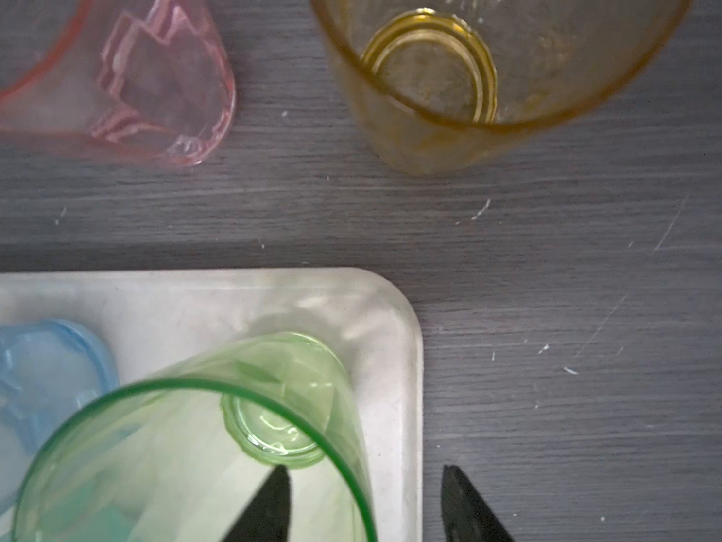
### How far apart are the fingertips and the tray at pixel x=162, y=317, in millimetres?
About 130 millimetres from the tray at pixel x=162, y=317.

